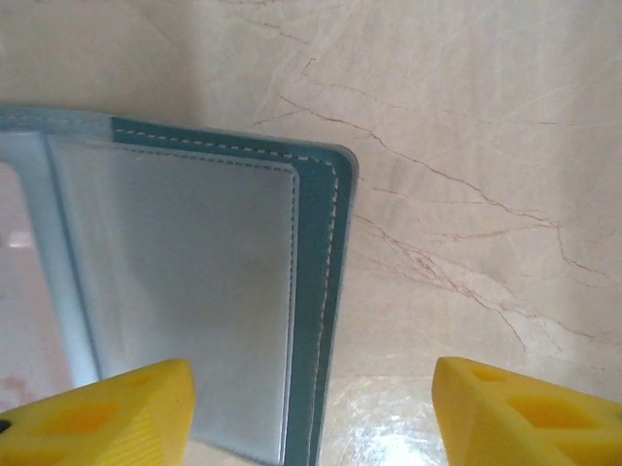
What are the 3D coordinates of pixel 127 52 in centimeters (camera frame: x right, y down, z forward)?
(-4.3, -4.3, 9.0)

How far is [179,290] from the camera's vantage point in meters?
0.116

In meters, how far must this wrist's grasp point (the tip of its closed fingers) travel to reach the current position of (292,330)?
0.034

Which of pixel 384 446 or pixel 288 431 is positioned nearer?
pixel 288 431

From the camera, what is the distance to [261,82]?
0.098 m

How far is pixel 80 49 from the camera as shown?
0.089 meters

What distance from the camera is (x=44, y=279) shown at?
10.6 cm

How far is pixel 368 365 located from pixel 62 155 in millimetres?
122

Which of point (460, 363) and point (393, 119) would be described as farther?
point (393, 119)

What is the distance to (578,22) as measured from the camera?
0.340 feet

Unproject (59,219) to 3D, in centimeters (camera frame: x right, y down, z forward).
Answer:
(-6.7, -0.4, 10.3)

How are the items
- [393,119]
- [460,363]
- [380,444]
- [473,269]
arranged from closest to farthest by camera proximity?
[460,363], [393,119], [473,269], [380,444]

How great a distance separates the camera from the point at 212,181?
0.339 feet

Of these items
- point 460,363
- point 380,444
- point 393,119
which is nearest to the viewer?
point 460,363

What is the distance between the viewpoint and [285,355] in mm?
131

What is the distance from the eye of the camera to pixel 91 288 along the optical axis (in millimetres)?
114

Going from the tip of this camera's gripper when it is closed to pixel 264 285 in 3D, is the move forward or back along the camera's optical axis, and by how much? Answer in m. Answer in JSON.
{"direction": "forward", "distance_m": 0.025}

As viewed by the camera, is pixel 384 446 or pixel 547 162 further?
pixel 384 446

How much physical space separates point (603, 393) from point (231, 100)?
20.9 cm

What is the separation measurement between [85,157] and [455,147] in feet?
0.338

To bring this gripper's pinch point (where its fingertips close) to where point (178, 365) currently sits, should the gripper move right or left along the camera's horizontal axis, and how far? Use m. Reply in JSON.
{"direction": "left", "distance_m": 0.030}

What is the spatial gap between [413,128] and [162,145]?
0.069 meters

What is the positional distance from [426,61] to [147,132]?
7.6 cm

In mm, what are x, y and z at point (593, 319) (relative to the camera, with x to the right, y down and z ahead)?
(118, 35, 155)

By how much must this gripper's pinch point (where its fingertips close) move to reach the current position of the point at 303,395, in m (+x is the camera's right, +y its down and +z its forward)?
(-0.003, 0.024, 0.047)

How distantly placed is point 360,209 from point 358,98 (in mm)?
33

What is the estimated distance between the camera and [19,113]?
3.59 inches
